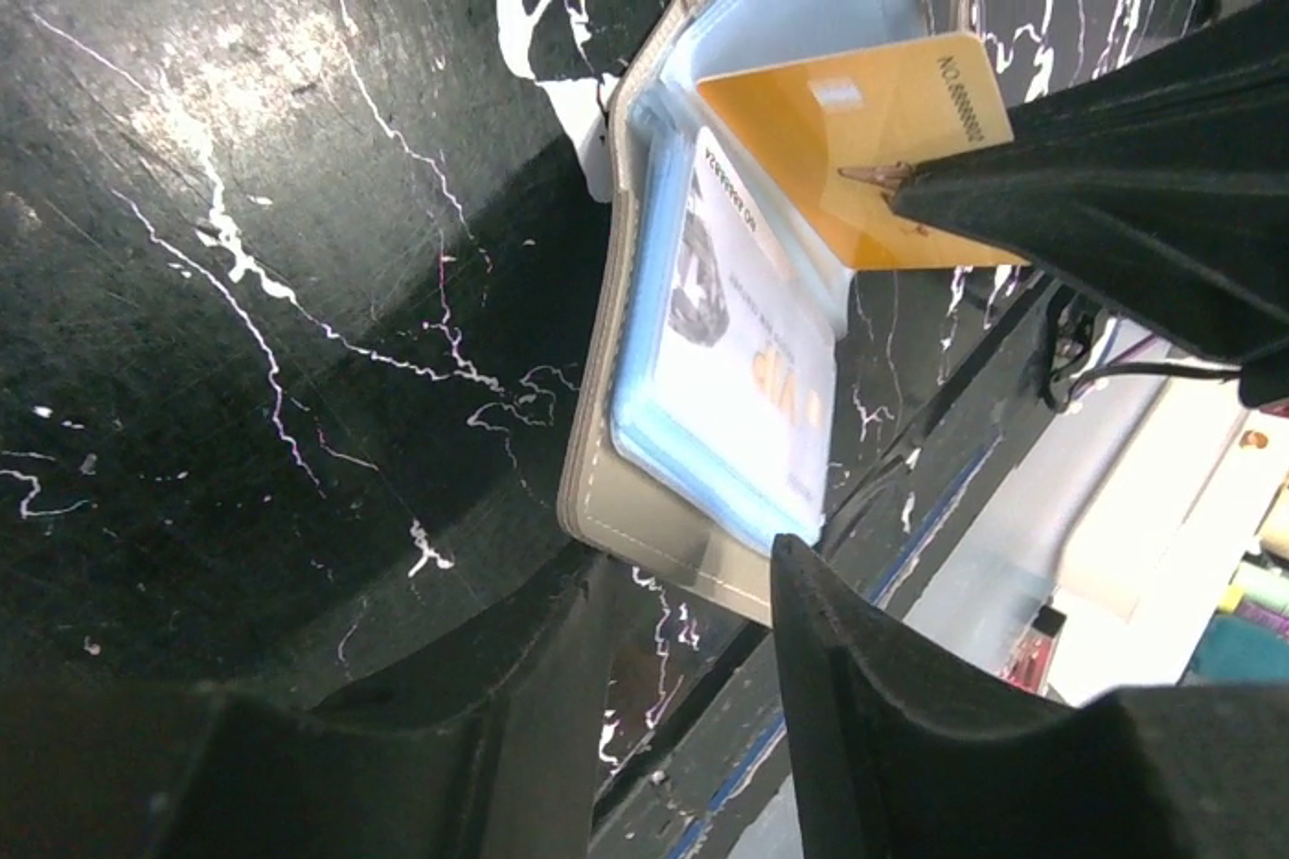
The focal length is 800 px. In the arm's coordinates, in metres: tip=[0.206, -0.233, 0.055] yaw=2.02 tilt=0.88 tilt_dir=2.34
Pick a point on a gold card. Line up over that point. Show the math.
Gold card: pixel (885, 105)
Going straight down, the gripper lands at: (688, 543)
Gap right in the picture ≈ 0.057 m
Gap up in the picture ≈ 0.068 m
Picture right, in the arm's axes = (cos(yaw), sin(yaw)) = (cos(2.02), sin(2.02)) = (-0.434, 0.901)
Picture up, in the arm's axes = (-sin(yaw), cos(yaw)) = (-0.901, -0.434)
Move = gap right · picture right + gap up · picture up = 0.057 · (-0.434, 0.901) + 0.068 · (-0.901, -0.434) = (-0.086, 0.022) m
Target = tip + move = (0.206, -0.233) + (-0.086, 0.022) = (0.120, -0.211) m
Length of the move = √((-0.086)² + 0.022²) = 0.089 m
Lined up already (within 0.02 m)? 0.089 ≥ 0.02, so no
